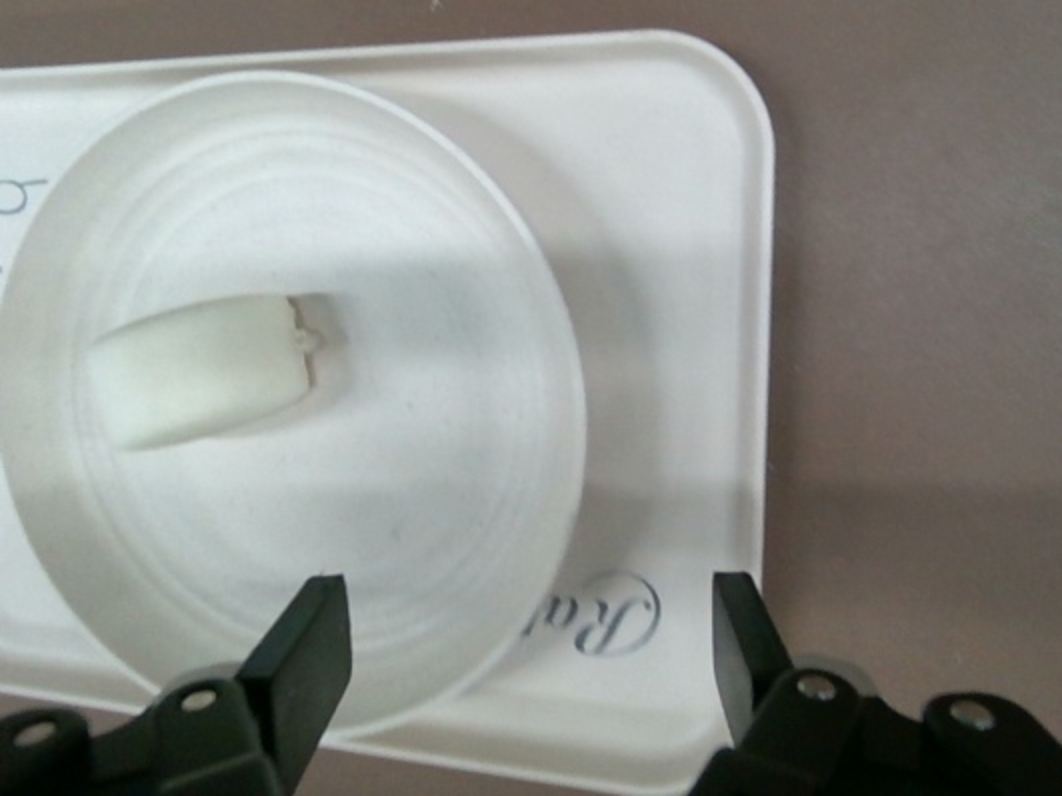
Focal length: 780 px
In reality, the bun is 0.04m wide.
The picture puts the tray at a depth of 0.22m.
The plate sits 0.24m from the camera.
